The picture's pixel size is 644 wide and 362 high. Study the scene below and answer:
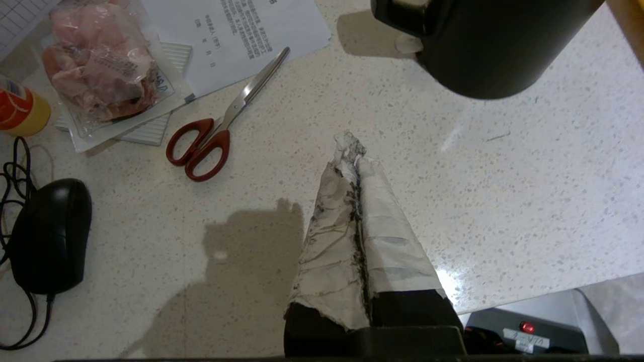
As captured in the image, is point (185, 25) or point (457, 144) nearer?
point (457, 144)

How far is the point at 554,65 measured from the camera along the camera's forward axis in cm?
34.2

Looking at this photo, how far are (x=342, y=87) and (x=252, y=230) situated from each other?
7.23 inches

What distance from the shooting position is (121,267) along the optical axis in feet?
1.115

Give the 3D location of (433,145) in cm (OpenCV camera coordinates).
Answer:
(11.4, -4.4, 33.6)

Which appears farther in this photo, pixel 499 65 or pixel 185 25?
pixel 185 25

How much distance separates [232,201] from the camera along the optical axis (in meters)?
0.344

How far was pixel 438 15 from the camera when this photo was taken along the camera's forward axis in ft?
0.951

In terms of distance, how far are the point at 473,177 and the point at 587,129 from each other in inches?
4.90

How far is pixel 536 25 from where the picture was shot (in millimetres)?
243

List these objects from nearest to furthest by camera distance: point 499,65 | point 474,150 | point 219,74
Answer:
point 499,65, point 474,150, point 219,74

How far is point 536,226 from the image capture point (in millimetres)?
307

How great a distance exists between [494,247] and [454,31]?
0.658 feet

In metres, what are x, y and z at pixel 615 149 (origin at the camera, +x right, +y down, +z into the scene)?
(0.287, -0.038, 0.316)

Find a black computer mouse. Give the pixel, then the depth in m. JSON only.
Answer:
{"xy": [48, 236], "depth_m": 0.320}

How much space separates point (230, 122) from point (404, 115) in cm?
19.2

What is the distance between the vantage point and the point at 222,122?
363 millimetres

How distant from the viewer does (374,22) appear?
1.236ft
